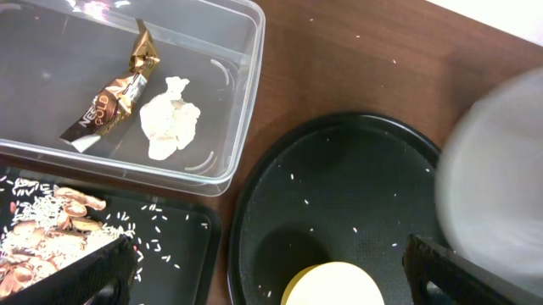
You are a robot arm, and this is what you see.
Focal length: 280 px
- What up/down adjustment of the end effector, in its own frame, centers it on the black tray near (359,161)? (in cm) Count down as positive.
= 10.8
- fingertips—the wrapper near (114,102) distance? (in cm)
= 27.4
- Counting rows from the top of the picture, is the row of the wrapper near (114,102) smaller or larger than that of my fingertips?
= smaller
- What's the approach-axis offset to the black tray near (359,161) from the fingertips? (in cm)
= 27.1
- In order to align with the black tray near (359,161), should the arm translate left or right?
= right
